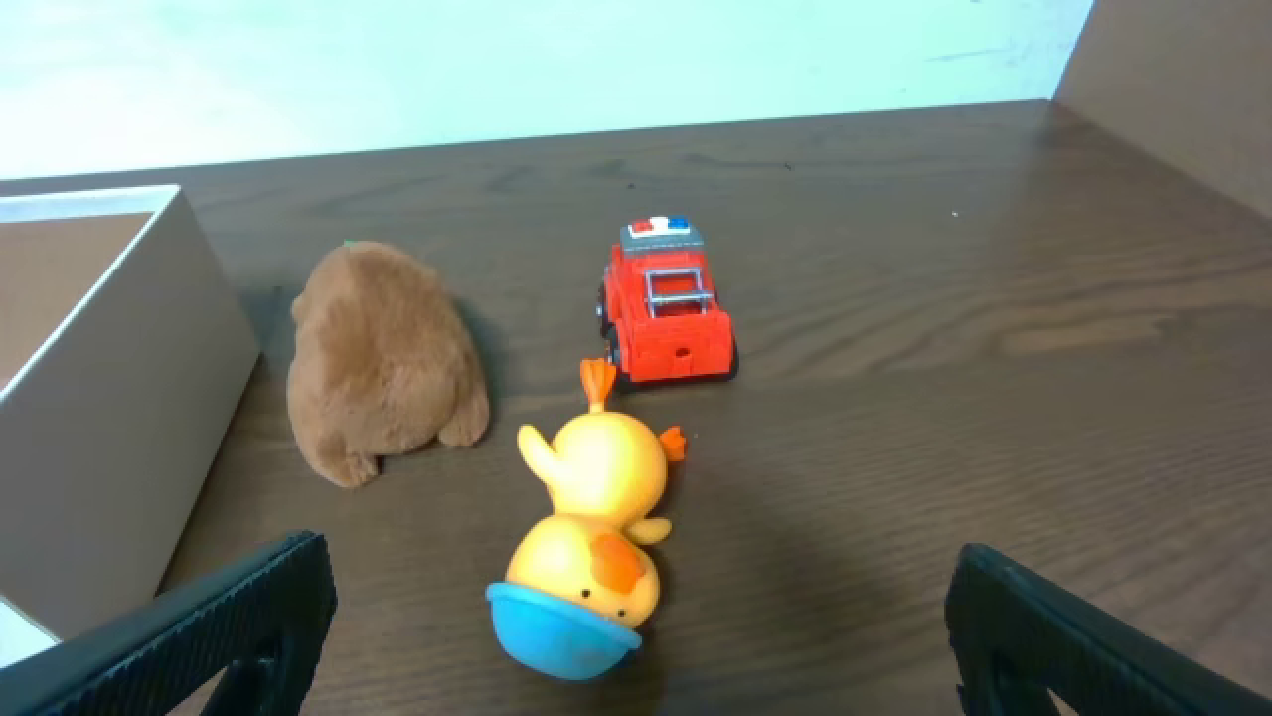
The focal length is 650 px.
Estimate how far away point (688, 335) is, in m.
0.304
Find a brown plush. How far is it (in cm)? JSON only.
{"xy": [382, 384], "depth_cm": 27.7}
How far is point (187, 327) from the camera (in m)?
0.303
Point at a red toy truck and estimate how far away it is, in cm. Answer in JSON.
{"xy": [666, 315], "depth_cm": 30.4}
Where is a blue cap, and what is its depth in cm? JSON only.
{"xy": [565, 631], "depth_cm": 20.2}
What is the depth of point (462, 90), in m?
0.547
